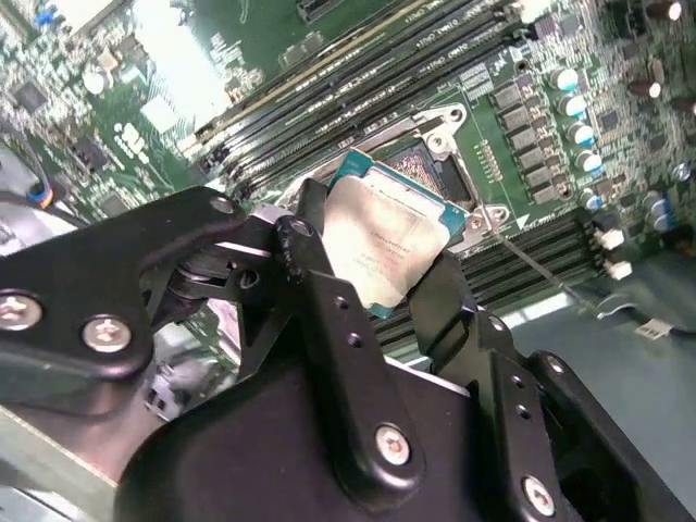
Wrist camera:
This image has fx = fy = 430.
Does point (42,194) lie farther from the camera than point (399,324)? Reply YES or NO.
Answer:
NO
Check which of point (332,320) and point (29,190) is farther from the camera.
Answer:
point (29,190)
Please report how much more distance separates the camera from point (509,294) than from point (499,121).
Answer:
4.7 cm
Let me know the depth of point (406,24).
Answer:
17.3 cm
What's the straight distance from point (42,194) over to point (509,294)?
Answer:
24.1 cm
